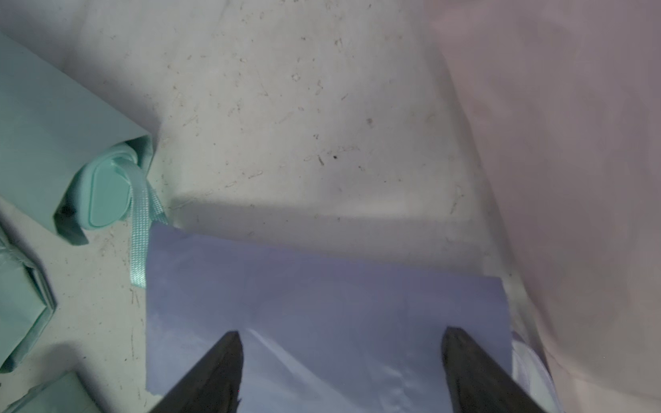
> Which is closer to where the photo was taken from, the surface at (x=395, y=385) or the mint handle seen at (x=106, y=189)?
That would be the surface at (x=395, y=385).
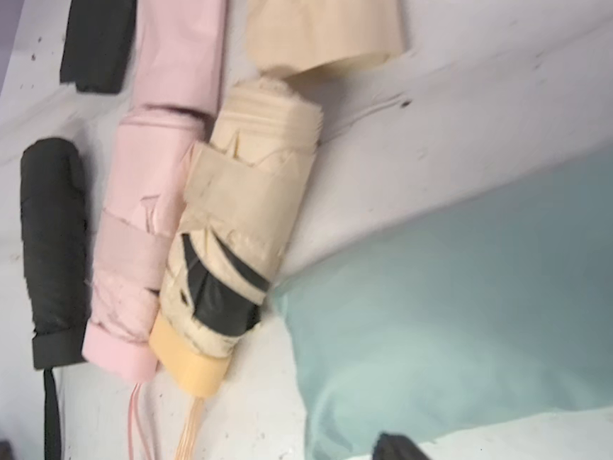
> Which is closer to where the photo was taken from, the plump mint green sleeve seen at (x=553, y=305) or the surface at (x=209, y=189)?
That would be the plump mint green sleeve seen at (x=553, y=305).
